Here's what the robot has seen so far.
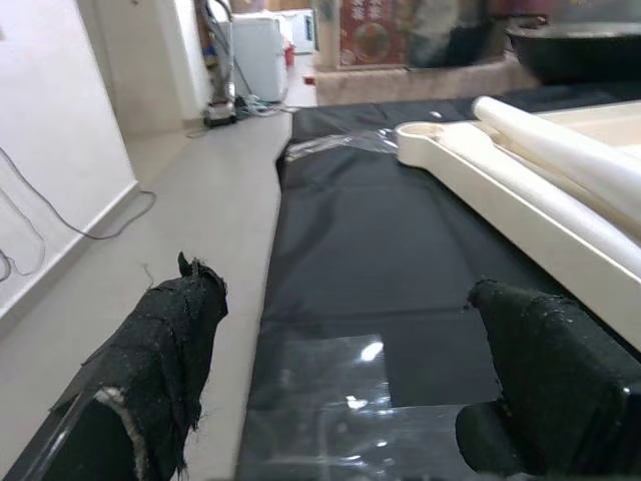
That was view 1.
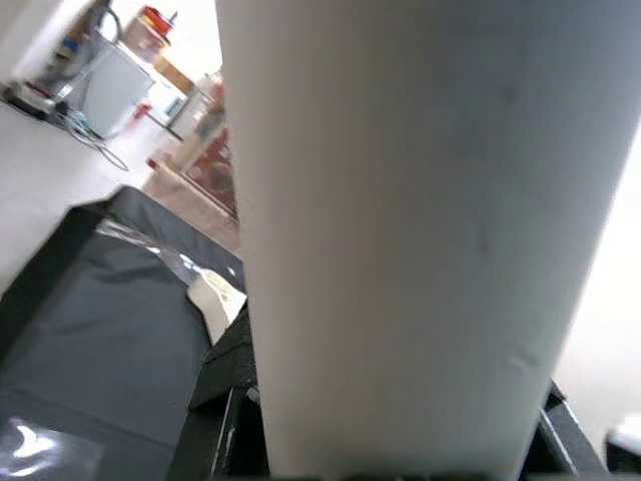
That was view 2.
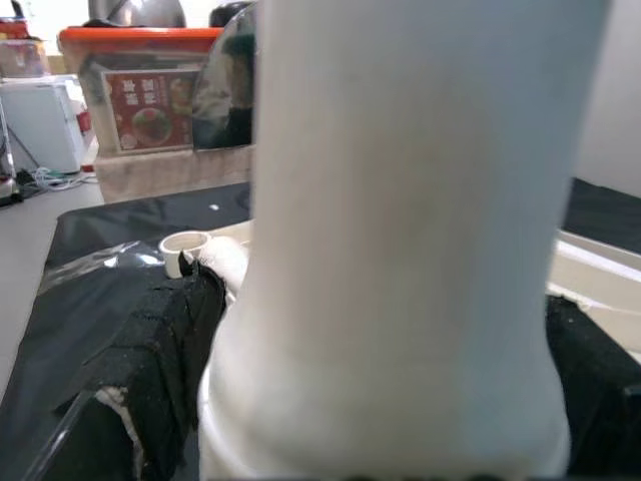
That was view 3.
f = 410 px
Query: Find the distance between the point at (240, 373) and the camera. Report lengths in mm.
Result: Around 64 mm.
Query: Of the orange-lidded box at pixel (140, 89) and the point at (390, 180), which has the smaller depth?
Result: The point at (390, 180).
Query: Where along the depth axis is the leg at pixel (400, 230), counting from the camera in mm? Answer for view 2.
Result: Around 40 mm.
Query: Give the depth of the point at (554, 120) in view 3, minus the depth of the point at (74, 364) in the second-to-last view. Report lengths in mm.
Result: -261 mm.
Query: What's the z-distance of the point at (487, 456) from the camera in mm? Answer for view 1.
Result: Around 83 mm.
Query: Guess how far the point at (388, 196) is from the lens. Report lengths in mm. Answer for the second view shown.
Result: Around 39 mm.
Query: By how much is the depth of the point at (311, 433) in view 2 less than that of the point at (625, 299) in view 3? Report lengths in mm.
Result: 299 mm.
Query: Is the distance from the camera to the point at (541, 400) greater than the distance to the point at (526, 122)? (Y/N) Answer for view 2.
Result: Y.
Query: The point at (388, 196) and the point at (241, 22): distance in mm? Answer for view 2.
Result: Around 22 mm.
